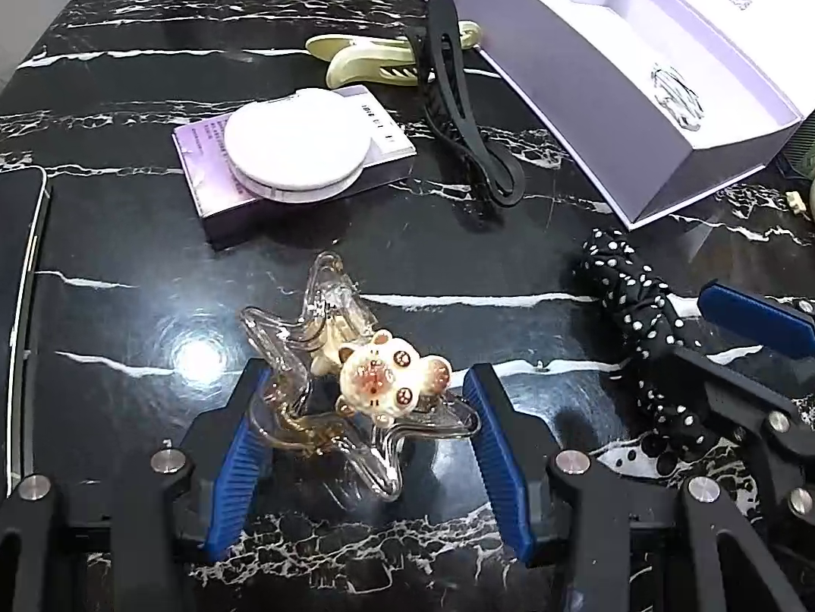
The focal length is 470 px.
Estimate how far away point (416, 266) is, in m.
0.176
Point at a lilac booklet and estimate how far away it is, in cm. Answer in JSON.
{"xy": [206, 165], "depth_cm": 16.8}
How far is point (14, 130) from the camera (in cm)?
18.7
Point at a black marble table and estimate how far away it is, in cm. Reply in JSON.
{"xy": [125, 313], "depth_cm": 14.7}
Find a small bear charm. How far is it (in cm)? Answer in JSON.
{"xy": [391, 381], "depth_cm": 9.0}
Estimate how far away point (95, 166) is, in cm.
18.1
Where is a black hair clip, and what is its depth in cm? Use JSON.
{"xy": [458, 118], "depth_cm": 20.6}
